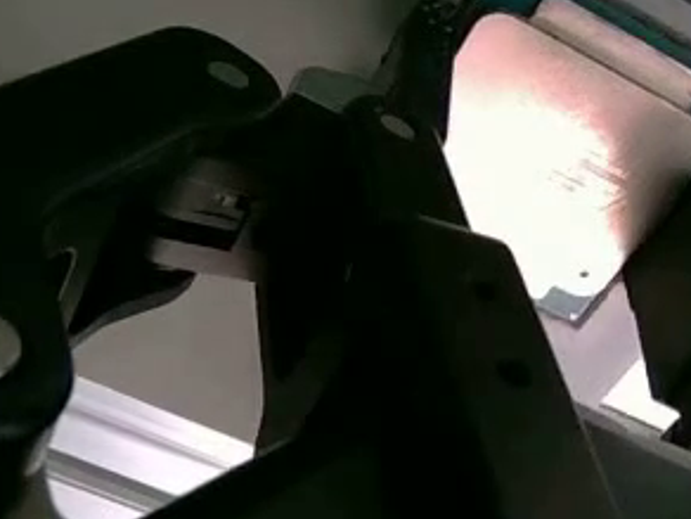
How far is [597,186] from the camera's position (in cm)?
14.2

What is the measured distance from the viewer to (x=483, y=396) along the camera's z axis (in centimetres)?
7.5

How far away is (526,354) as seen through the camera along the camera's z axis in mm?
81

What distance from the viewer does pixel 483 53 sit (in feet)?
0.443

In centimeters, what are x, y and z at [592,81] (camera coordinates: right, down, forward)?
(3.7, -2.6, 13.5)

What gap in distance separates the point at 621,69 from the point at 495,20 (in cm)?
2.1

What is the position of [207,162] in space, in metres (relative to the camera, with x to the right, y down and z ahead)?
(-0.015, -0.011, 0.104)

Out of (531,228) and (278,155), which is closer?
(278,155)

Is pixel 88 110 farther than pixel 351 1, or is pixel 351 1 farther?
pixel 351 1

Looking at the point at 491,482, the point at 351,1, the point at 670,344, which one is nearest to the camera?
the point at 491,482

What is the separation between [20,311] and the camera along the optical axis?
0.242 feet

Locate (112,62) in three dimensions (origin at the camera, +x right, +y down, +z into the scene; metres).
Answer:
(-0.024, -0.021, 0.102)

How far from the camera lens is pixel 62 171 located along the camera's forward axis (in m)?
0.087

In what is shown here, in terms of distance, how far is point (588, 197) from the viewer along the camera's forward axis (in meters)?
0.143

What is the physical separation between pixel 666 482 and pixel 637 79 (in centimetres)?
7.4

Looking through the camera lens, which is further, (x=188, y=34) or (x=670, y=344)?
(x=670, y=344)

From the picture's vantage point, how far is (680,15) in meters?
0.133

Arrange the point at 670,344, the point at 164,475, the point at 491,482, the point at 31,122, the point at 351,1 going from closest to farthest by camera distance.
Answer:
the point at 491,482 → the point at 31,122 → the point at 670,344 → the point at 351,1 → the point at 164,475

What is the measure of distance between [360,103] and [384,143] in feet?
0.033

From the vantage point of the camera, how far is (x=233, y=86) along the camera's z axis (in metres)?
0.105

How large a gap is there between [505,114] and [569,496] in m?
0.080
